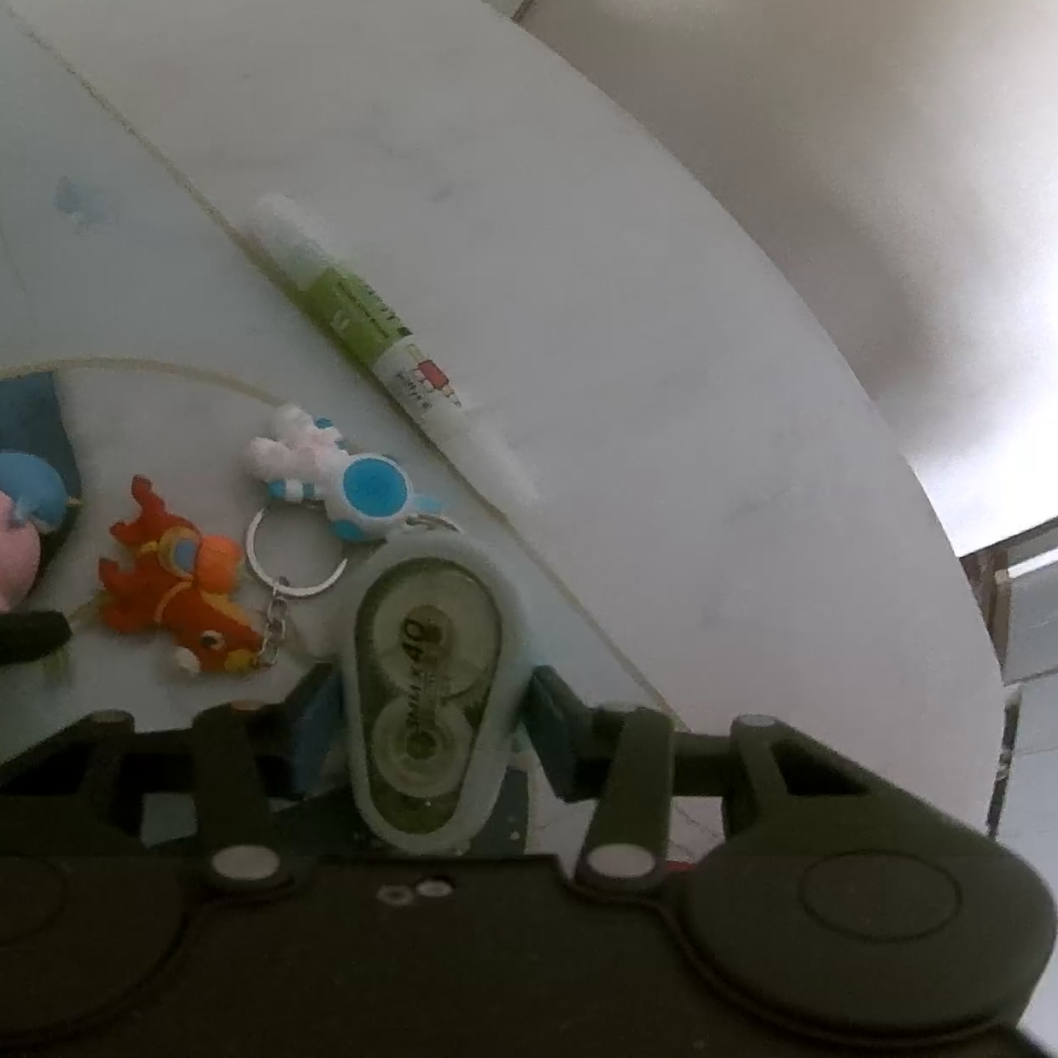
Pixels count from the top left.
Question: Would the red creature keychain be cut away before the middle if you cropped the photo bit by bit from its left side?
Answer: yes

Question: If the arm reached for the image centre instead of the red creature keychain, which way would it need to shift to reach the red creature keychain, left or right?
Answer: left

